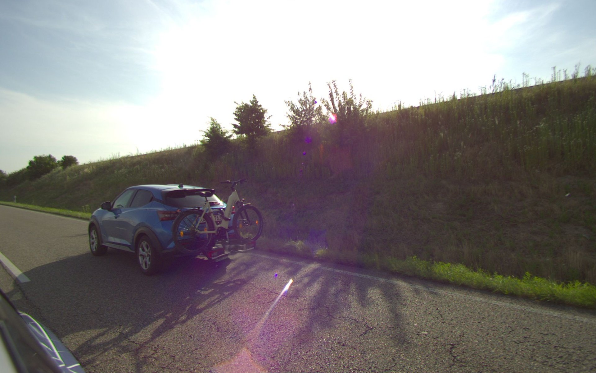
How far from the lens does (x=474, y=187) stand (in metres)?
8.60

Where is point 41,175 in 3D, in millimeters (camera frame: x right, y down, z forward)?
(-45420, -1699, 55818)

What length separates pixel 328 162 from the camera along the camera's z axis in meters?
13.7

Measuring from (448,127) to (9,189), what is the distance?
8892cm

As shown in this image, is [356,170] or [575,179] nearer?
[575,179]

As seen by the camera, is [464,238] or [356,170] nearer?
[464,238]

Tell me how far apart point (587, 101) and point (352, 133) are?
299 inches

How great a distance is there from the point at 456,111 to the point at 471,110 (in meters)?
0.53

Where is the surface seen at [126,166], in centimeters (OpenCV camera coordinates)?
(-1781, -192, 3299)

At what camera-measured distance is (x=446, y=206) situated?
843cm

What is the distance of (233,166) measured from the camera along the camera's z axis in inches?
725

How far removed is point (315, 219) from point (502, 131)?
28.1 feet

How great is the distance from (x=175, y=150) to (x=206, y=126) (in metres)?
9.66

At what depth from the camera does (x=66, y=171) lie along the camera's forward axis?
51.4m

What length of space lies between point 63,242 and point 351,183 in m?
9.46

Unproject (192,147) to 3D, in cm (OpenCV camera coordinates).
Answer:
(-825, -301, 2537)

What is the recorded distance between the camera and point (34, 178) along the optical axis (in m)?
56.3

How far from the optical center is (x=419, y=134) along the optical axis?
40.4 feet

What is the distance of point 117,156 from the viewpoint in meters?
38.8

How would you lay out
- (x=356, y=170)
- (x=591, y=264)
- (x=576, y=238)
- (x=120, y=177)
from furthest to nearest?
1. (x=120, y=177)
2. (x=356, y=170)
3. (x=576, y=238)
4. (x=591, y=264)

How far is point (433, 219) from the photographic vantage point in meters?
8.15

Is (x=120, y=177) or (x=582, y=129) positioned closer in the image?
(x=582, y=129)

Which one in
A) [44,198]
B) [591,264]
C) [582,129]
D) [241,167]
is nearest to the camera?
[591,264]
